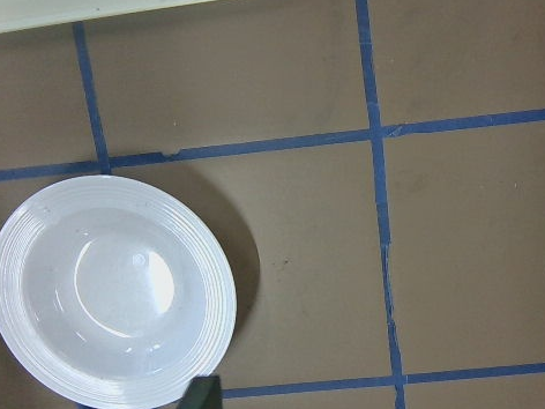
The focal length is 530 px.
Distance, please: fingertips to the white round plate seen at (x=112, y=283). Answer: The distance from the fingertips to the white round plate seen at (x=112, y=283) is 41.1 cm.
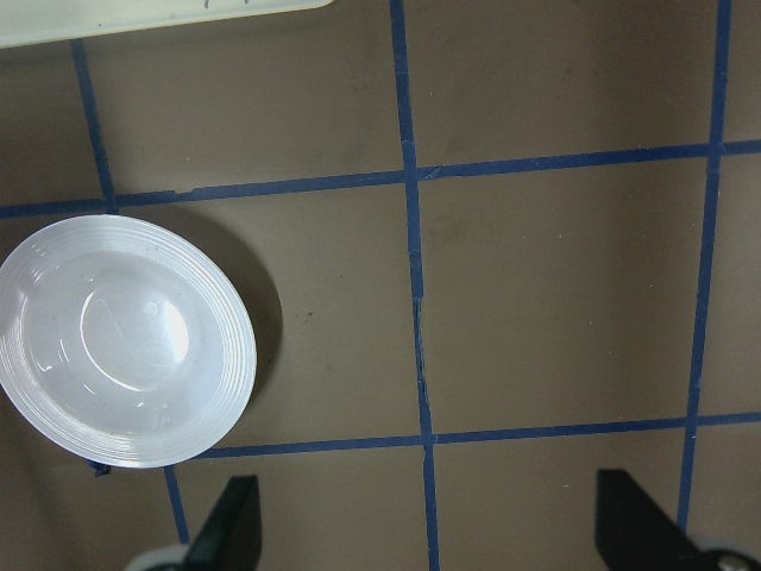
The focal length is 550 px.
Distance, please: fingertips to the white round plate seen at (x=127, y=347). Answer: The distance from the fingertips to the white round plate seen at (x=127, y=347) is 39.8 cm.
